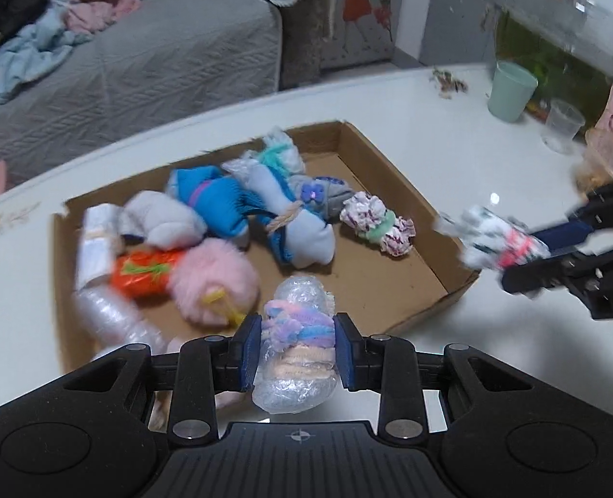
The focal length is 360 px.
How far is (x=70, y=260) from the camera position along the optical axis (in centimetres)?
26.7

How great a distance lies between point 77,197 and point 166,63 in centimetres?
68.2

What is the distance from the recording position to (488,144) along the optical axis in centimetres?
44.0

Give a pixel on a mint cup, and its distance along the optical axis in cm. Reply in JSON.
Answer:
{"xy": [511, 90], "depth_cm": 43.9}

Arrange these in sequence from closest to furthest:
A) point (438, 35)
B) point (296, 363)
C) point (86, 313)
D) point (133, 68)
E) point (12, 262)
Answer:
point (296, 363) < point (86, 313) < point (12, 262) < point (133, 68) < point (438, 35)

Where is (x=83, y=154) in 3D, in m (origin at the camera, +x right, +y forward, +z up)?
(-0.591, 0.826, 0.259)

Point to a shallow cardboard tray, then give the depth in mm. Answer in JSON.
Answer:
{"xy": [397, 184], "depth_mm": 314}

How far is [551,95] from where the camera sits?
0.455 meters

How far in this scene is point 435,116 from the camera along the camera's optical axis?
464mm

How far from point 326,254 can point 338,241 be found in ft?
0.136

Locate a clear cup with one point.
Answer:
(564,126)

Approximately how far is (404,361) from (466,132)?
0.447m

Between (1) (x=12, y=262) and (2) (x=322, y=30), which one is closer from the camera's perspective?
(1) (x=12, y=262)

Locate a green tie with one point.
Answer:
[381,228]

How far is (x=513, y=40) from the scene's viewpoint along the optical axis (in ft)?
1.509

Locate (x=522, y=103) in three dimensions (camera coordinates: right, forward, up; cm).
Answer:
(32.2, 44.8, 22.0)

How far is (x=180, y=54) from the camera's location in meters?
0.800

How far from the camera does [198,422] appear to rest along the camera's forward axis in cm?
6.6

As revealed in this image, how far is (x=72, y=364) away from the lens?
0.200 m

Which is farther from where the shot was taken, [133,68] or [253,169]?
[133,68]

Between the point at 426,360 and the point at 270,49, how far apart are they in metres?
1.020
